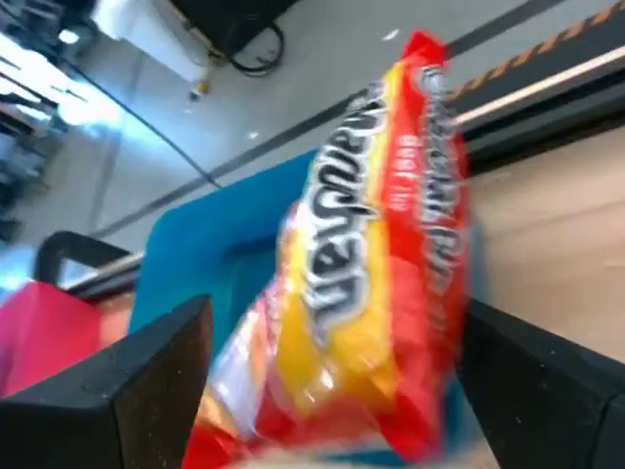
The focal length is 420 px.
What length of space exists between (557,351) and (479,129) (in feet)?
0.503

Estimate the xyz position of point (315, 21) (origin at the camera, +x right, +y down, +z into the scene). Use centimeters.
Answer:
(1.3, -99.8, 197.8)

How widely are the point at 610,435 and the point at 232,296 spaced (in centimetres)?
23.7

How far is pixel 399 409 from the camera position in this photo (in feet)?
0.258

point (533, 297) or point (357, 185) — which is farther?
point (533, 297)

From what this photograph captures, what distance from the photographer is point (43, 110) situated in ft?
12.500

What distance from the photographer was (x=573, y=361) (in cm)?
7.1

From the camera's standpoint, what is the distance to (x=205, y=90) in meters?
2.415

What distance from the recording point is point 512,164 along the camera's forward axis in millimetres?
207

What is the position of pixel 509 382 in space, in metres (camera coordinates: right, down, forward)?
(0.038, 0.028, 0.082)

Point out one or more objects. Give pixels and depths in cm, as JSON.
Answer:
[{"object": "red noodle packet", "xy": [365, 282], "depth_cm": 8.6}]

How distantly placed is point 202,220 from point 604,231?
0.693ft

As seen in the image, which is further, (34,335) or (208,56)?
(208,56)

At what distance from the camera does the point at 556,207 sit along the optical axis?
187 millimetres

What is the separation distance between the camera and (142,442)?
2.59 inches

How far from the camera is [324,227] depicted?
93 millimetres

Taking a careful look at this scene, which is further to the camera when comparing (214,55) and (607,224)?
(214,55)

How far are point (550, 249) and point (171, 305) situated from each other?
0.213 m
